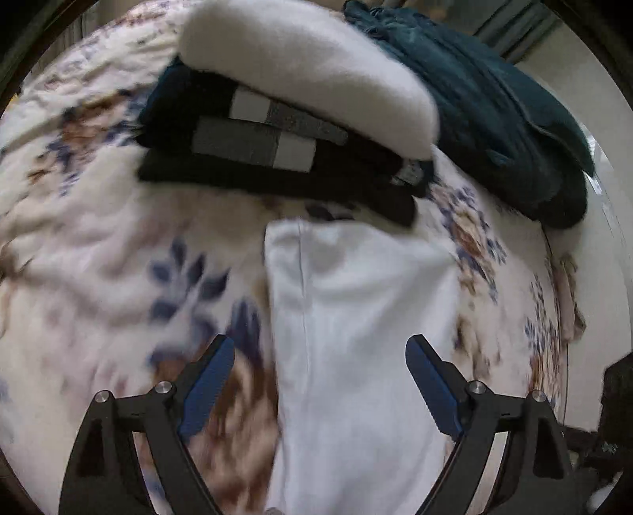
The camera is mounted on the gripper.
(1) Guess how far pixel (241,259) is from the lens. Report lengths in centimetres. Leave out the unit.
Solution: 18.5
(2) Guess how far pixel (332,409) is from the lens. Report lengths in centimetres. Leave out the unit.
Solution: 16.0
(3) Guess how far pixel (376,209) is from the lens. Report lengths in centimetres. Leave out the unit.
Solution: 25.4
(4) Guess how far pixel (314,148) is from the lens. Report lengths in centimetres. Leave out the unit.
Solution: 18.0
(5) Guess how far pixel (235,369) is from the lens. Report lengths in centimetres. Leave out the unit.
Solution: 15.4
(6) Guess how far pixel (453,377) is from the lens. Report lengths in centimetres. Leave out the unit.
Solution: 7.7
